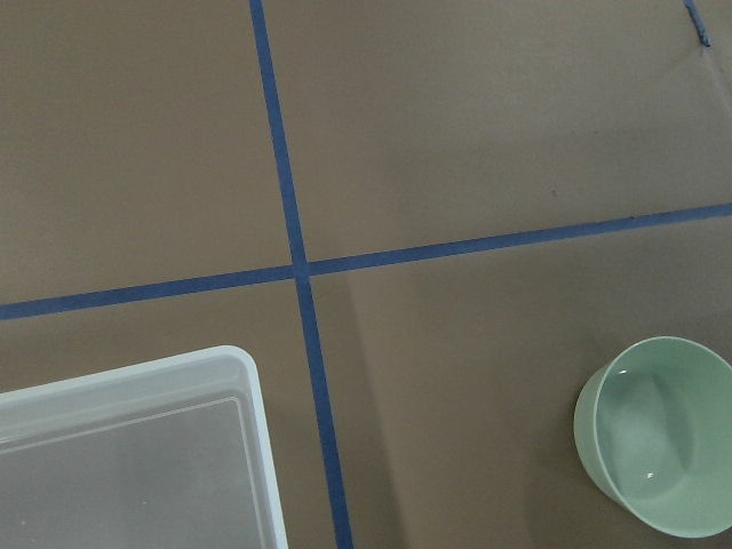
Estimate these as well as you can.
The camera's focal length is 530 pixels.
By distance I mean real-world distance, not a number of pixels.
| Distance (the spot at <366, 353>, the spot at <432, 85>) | 22 cm. |
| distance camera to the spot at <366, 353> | 35 cm. |
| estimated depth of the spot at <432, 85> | 42 cm. |
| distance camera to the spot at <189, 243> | 36 cm. |
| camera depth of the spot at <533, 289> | 39 cm. |
